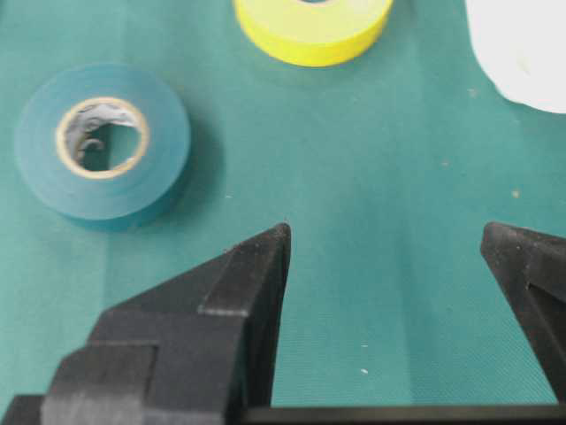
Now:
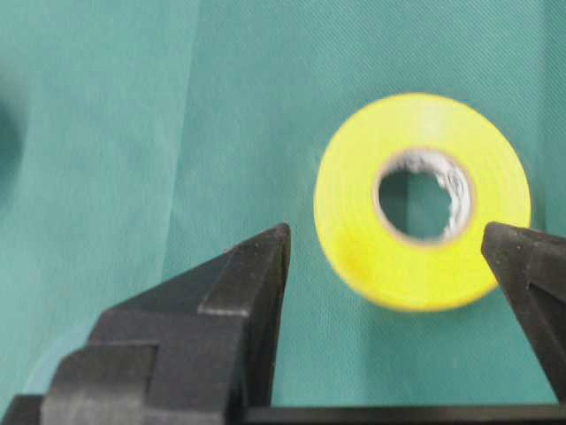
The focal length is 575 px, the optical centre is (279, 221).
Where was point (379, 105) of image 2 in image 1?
out of view
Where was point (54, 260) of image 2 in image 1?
[38, 55]
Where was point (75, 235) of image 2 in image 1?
[53, 37]
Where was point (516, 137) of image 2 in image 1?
out of view
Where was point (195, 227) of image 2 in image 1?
[147, 25]
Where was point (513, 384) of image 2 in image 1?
[402, 112]
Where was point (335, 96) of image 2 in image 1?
out of view
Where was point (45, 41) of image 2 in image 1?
out of view
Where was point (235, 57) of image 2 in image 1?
out of view
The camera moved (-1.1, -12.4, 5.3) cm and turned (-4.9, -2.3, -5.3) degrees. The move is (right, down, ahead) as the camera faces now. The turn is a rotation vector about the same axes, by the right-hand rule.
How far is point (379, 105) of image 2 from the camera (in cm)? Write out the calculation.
Same point in image 1: out of view, so can't triangulate
Estimated depth ~ 20.6 cm
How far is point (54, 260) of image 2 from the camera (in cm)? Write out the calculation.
Same point in image 1: (38, 55)
Lens distortion: small
Corrected for the turn = (38, 55) rotated by (4.9, 2.3, 5.3) degrees = (77, -18)
Parallax in y = -18 - 260 = -278 px
Pixels from centre = -18 - 221 = -239 px
Depth = (focal length * move down - pixels from centre * move ahead) / parallax = (575 * (-12.4) - (-239) * 5.3) / (-278) = (-7130 - (-1266.7)) / (-278) = -5863.3 / (-278) = 21.1 cm
